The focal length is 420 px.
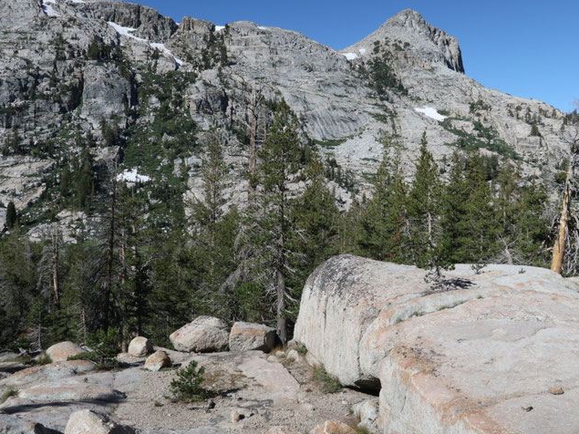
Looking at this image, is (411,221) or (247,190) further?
(411,221)

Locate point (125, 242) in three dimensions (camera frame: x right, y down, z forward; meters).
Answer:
(-9.76, 1.52, 24.70)

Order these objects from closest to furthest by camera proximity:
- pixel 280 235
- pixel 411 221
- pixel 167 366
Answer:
1. pixel 167 366
2. pixel 280 235
3. pixel 411 221

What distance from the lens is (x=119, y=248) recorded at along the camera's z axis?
25.1m

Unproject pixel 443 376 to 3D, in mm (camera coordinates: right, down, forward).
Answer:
(2710, 2797, 7457)

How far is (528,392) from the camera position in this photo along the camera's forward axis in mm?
6547

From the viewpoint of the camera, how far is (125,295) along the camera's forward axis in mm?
24745

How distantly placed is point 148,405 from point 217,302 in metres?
12.9

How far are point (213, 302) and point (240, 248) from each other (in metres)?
4.44

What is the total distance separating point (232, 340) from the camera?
1973cm

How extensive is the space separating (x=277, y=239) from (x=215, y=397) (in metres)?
8.97

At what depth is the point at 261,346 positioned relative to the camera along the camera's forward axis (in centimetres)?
1957

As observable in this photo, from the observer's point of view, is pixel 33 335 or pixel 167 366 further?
pixel 33 335

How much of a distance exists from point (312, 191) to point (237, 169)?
4.97 meters

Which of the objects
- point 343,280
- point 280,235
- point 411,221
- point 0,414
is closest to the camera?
point 0,414

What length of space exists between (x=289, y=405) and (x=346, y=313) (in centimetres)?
323

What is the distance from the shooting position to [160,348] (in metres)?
20.0

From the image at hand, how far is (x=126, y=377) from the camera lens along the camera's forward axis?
15726mm

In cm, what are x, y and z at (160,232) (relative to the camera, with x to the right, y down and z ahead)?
(-1060, 120, 3400)

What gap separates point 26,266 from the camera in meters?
48.5

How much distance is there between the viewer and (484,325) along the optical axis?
9337 mm

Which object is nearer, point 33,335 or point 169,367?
point 169,367

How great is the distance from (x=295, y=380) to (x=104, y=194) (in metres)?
16.3
